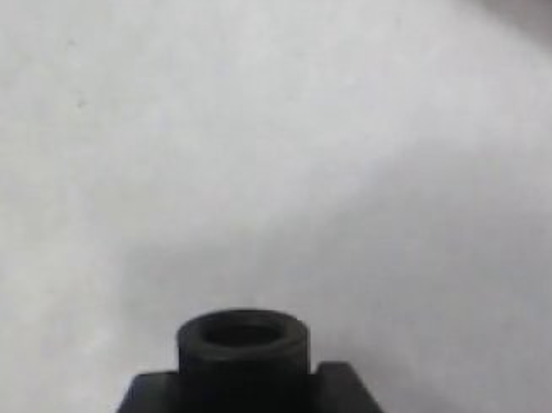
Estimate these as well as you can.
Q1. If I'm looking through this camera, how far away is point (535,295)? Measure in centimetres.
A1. 17.5

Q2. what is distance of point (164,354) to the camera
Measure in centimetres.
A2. 18.2

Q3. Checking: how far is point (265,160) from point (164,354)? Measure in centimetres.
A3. 4.8

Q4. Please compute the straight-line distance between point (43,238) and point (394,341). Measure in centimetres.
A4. 7.9

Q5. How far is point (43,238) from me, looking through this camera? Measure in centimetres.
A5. 17.9

